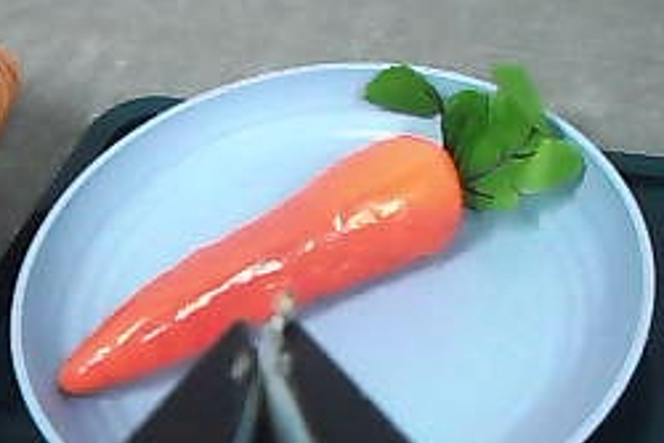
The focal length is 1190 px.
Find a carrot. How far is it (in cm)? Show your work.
Pixel: (381, 210)
Edge pixels: (97, 329), (458, 175)
Apparent span = sqrt((458 - 97)**2 + (329 - 175)**2) = 392 px
Real span ~ 12.2 cm
Depth = focal length * real span / apparent span = 1190 * 12.2 / 392 = 37.0 cm
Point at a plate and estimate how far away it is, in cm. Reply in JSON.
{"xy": [498, 348], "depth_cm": 36.5}
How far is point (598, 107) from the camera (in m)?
0.447
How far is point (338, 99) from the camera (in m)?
0.436
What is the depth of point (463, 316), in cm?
37.5
